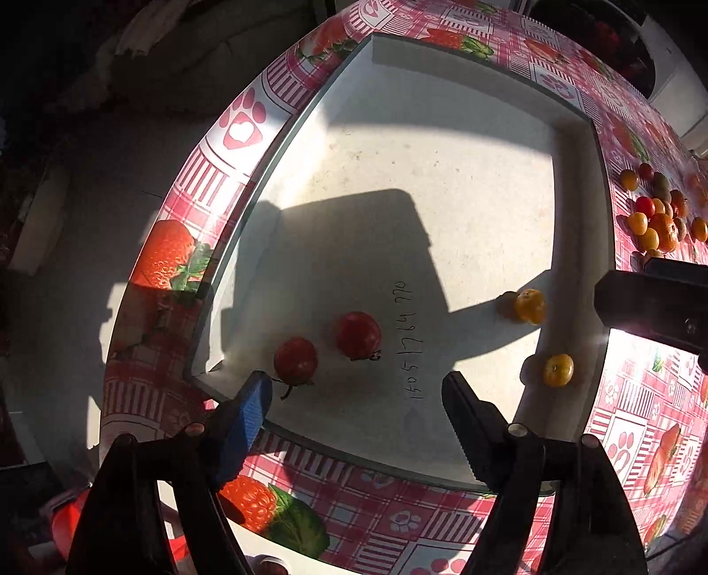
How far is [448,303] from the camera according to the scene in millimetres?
146

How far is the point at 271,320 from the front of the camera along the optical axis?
0.494 ft

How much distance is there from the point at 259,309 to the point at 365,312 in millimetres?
61

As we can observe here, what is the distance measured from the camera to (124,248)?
816 mm

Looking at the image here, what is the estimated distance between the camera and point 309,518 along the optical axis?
0.131 metres

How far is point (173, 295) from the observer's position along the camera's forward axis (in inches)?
5.61

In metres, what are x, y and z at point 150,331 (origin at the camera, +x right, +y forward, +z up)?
(-0.127, 0.134, -0.019)

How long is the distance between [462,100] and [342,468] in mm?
286

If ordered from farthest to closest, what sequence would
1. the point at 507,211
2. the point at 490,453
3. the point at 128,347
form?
the point at 507,211, the point at 128,347, the point at 490,453

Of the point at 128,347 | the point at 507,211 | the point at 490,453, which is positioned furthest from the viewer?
the point at 507,211

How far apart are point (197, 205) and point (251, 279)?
6.1cm

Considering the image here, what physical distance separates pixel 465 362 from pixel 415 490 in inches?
3.31

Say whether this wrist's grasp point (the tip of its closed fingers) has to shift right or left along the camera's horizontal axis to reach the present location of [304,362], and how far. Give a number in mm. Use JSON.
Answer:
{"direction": "left", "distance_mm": 25}

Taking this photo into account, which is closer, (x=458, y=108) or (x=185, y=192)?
(x=185, y=192)

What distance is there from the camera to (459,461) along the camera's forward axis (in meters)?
0.130

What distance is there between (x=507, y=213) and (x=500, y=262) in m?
0.036

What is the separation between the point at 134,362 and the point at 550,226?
291mm

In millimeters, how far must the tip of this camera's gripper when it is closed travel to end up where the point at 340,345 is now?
15

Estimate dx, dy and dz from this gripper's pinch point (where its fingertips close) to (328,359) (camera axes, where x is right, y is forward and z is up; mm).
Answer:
(-15, 15, 3)

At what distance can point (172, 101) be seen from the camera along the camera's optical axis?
70.8cm

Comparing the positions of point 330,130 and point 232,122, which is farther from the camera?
point 330,130

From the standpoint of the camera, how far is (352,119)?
171mm

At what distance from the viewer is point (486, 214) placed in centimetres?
15.3

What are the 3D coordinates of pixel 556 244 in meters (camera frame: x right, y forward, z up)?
(0.139, 0.148, 0.039)

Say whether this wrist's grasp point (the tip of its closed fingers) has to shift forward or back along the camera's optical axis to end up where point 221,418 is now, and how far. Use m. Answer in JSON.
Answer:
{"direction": "back", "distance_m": 0.055}

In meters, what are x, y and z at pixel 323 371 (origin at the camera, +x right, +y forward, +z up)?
(-0.017, 0.144, -0.038)

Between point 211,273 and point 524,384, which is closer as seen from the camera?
point 524,384
